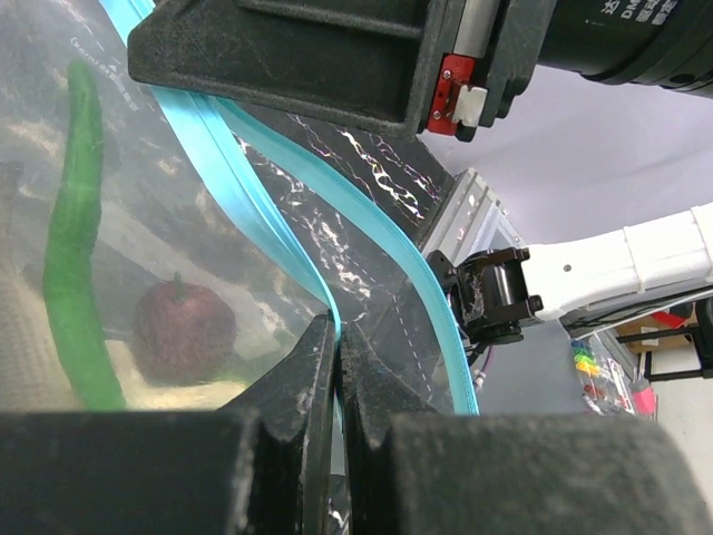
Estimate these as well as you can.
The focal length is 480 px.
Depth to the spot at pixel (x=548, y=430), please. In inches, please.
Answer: 1.3 in
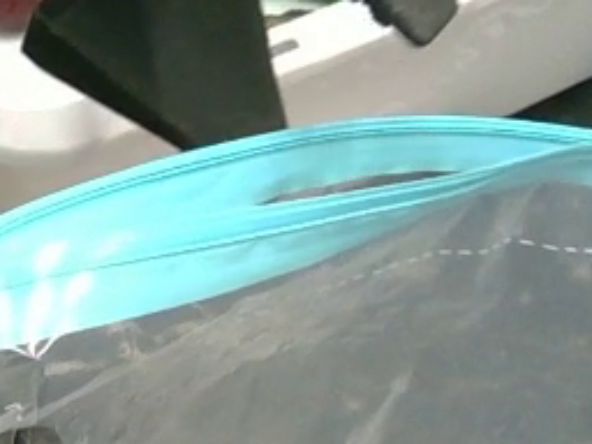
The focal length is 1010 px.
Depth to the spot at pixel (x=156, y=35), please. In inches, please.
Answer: 10.1 in
